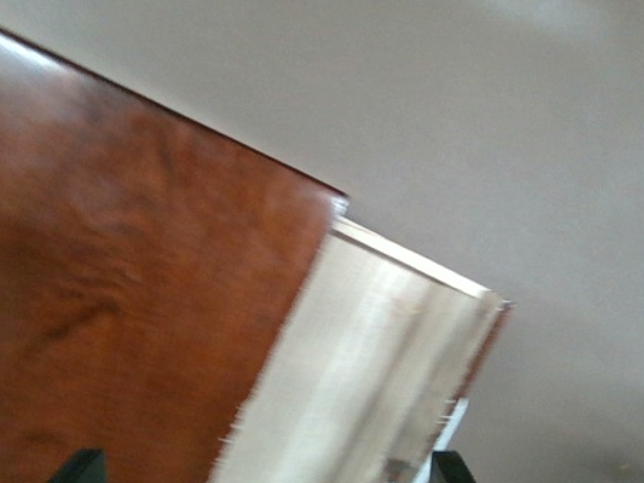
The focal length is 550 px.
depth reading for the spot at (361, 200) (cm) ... 56
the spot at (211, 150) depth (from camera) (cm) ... 31
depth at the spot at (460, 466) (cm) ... 14
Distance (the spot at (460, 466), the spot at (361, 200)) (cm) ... 43
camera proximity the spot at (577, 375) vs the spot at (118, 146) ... spot at (118, 146)
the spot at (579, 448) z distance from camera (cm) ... 66
